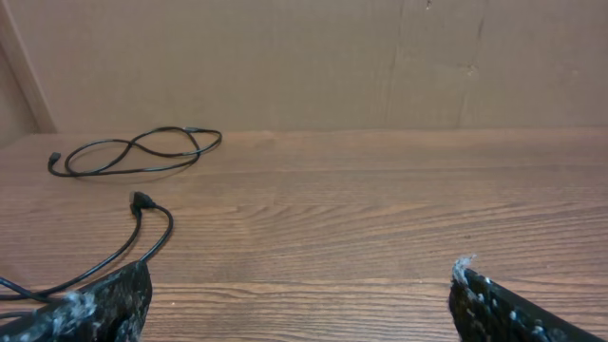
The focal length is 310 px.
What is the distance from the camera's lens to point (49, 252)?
337mm

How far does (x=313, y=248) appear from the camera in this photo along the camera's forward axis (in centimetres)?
33.7

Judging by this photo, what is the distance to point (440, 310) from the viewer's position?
0.270 m

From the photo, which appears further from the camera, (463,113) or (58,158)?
(463,113)

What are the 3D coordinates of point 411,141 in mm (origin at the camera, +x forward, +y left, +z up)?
(572, -198, 57)

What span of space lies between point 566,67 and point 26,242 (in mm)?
883

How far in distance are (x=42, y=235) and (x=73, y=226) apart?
0.031m

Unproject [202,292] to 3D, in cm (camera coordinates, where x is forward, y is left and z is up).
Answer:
(29.0, 9.7, -11.3)

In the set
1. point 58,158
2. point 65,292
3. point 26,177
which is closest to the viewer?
point 65,292

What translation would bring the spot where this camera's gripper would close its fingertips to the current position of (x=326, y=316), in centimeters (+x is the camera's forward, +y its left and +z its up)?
(17.0, -1.9, -9.1)

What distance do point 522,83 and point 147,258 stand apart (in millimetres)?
690

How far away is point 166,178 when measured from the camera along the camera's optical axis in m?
0.470

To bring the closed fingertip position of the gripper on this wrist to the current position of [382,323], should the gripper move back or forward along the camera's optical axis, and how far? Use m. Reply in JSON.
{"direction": "forward", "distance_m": 0.165}

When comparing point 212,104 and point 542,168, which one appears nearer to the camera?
point 542,168

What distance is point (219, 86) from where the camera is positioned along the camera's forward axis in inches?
22.95

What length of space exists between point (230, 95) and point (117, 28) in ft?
0.718

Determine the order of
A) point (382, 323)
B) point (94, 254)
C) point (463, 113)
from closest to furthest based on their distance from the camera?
point (382, 323), point (94, 254), point (463, 113)

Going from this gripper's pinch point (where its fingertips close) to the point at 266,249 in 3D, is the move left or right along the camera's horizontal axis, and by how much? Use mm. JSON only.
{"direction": "left", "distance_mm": 41}

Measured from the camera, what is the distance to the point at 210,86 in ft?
1.912

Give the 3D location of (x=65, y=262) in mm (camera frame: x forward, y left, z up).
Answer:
(323, 254, -96)

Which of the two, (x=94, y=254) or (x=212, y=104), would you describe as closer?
(x=94, y=254)

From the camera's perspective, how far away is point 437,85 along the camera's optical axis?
584 mm

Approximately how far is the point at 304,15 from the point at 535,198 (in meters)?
0.448

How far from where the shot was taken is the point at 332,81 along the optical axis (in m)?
0.579

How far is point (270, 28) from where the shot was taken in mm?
533

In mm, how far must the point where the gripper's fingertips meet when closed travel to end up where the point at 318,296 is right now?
206

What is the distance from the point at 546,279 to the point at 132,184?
1.712ft
